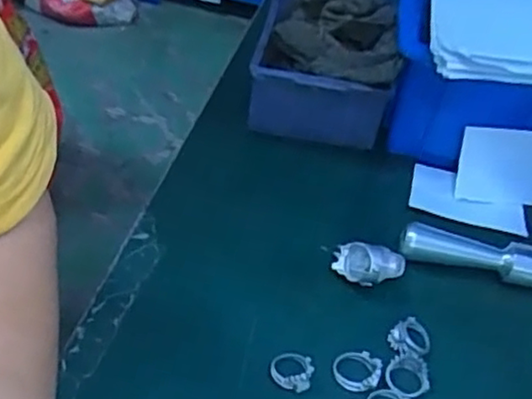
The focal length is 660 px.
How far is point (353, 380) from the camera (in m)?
0.335
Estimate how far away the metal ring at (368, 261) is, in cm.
37.5
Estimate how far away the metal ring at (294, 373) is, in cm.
33.7
